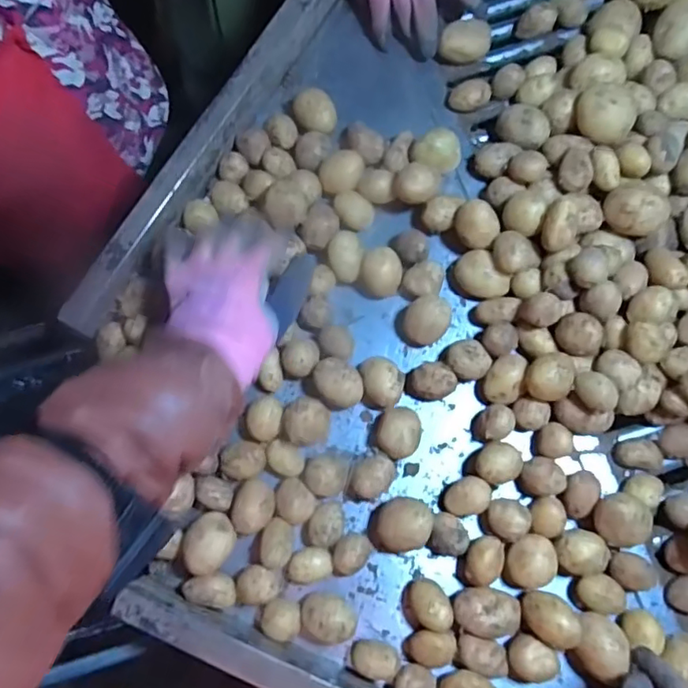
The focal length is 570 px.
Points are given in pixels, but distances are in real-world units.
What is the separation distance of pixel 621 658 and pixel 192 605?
1.151 ft

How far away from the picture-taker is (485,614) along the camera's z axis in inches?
18.40

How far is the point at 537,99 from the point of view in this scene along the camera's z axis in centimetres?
58.9

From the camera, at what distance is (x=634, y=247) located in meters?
0.542

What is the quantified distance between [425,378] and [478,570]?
0.172 m

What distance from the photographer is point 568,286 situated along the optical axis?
50.8cm

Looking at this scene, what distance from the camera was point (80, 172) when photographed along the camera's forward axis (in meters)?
0.650

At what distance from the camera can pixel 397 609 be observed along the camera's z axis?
500mm

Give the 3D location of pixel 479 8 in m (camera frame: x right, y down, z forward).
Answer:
(0.145, -0.361, 0.607)

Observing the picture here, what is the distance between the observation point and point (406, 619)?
496mm

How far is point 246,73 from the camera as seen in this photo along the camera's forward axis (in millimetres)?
593

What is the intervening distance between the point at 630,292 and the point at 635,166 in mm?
120

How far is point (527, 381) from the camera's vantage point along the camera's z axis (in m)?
0.507

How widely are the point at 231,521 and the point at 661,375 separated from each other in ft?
1.318

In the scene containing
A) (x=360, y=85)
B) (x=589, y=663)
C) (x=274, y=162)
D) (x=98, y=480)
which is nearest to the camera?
(x=98, y=480)

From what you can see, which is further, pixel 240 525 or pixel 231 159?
pixel 231 159

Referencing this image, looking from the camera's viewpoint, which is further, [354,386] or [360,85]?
[360,85]

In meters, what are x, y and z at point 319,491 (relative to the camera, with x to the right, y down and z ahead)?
(-0.021, 0.131, 0.502)

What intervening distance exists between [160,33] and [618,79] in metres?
1.211

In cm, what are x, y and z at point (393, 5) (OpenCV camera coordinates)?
(5.4, -37.1, 61.8)

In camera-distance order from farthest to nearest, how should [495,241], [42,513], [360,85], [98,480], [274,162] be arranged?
[360,85] > [274,162] > [495,241] > [98,480] > [42,513]

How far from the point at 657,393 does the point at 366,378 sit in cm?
25.8

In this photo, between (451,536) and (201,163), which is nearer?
(451,536)
